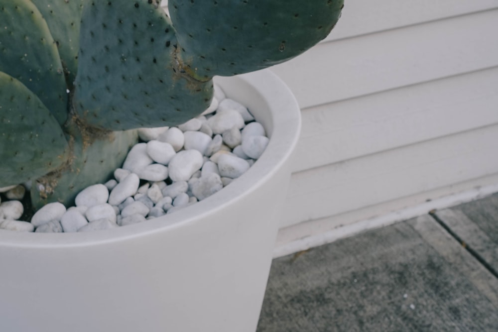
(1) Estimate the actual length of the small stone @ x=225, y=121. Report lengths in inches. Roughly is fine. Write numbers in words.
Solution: two inches
